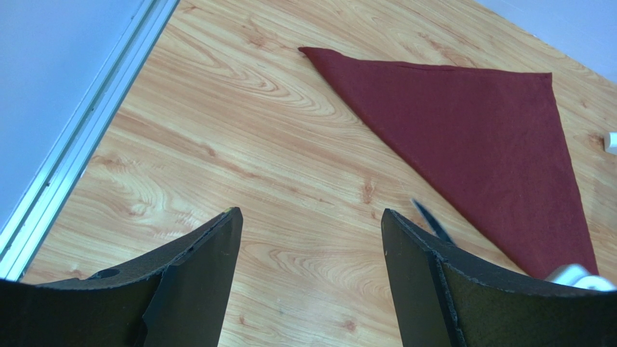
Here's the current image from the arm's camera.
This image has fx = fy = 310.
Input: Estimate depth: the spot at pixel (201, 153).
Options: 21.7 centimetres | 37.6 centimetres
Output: 37.6 centimetres
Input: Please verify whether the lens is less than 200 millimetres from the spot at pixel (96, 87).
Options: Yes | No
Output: No
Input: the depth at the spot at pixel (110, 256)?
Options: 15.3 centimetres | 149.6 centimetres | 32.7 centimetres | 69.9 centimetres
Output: 32.7 centimetres
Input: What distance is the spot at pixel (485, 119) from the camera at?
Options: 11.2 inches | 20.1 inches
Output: 20.1 inches
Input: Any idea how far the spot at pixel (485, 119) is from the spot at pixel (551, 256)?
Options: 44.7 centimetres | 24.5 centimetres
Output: 24.5 centimetres
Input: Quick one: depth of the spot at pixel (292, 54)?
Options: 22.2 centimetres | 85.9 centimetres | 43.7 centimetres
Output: 43.7 centimetres
